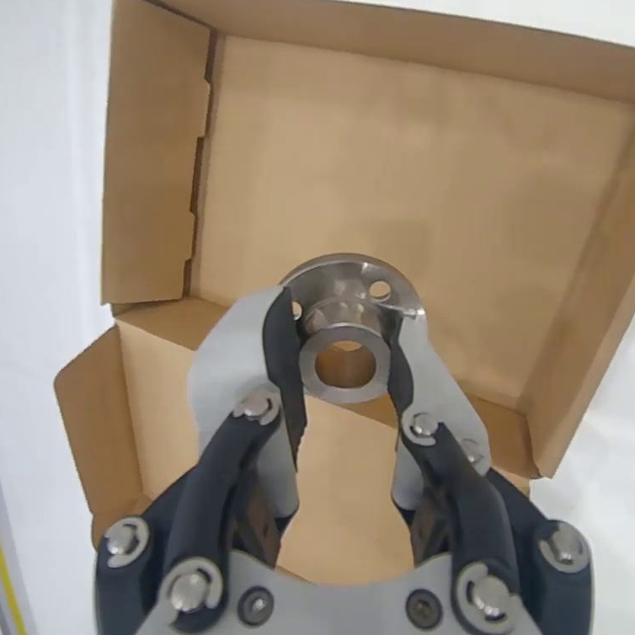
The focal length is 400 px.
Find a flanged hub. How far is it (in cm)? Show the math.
Position in the image: (342, 367)
Edges: (343, 254), (374, 398)
Size in the image = sqrt((374 - 343)^2 + (398 - 254)^2) = 147 px
True size: about 5.0 cm
Depth = focal length * true size / size in the image = 400 * 5.0 / 147 = 13.6 cm
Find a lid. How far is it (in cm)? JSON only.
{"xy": [159, 402], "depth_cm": 32.3}
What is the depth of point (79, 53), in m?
0.886
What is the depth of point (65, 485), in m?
1.311
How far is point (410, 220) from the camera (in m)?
0.270
